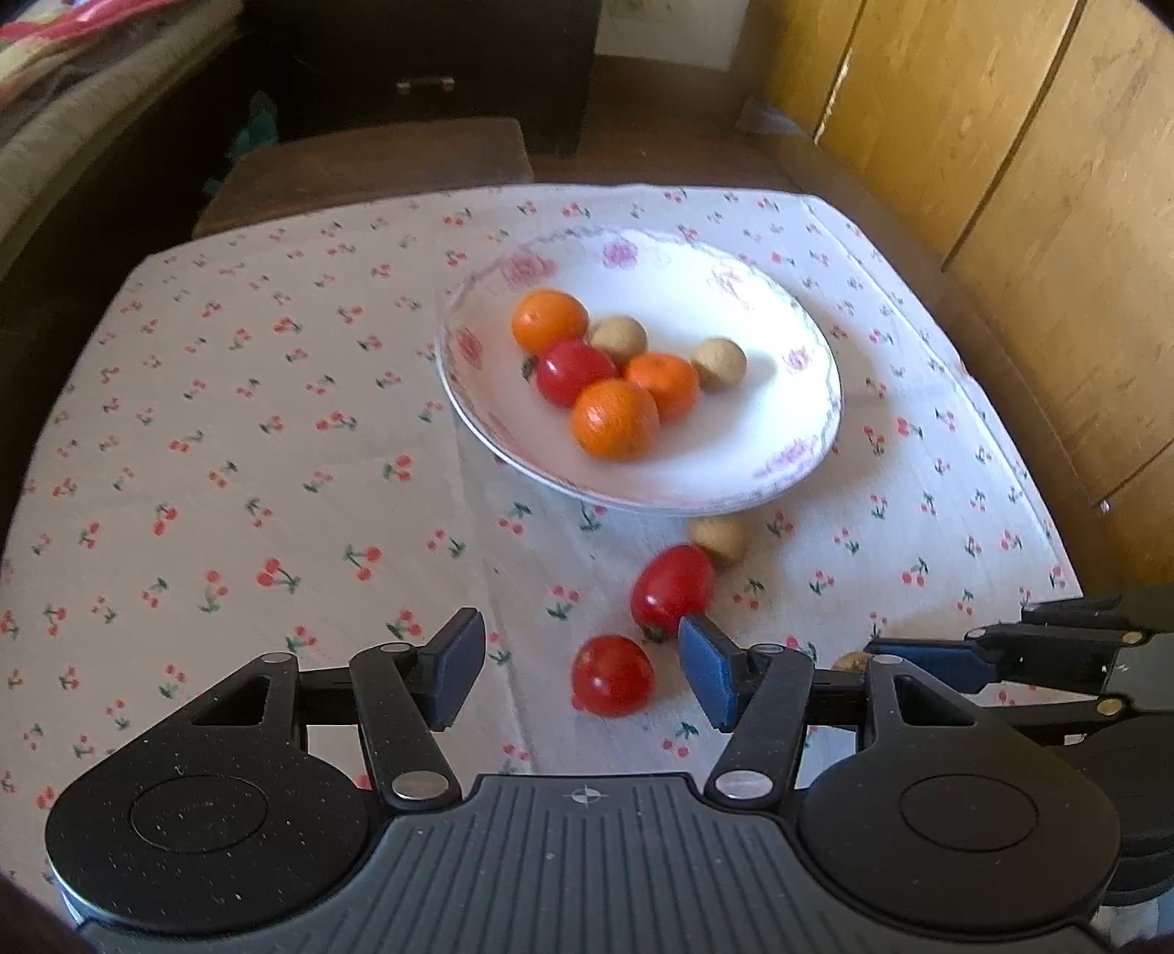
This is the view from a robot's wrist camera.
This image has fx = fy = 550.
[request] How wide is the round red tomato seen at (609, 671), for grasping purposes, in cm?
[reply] 2.8 centimetres
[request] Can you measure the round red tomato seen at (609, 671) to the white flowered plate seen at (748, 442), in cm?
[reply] 12.9 centimetres
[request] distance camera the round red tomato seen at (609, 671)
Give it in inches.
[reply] 6.8 inches
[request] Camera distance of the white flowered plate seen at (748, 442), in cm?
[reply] 24.7 centimetres
